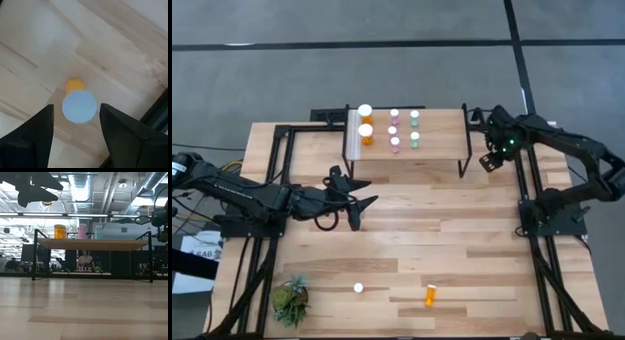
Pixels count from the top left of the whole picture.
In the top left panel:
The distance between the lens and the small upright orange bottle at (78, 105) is one hundred thirteen millimetres.
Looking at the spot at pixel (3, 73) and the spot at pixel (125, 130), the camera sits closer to the spot at pixel (125, 130).
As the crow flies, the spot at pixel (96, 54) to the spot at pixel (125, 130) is one hundred eight millimetres.
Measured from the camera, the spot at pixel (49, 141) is eighty-six millimetres away.
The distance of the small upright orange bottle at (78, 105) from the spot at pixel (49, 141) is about thirty-six millimetres.
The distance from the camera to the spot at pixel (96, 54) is one hundred sixty-seven millimetres.
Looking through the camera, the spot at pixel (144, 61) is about one hundred seventy-five millimetres away.
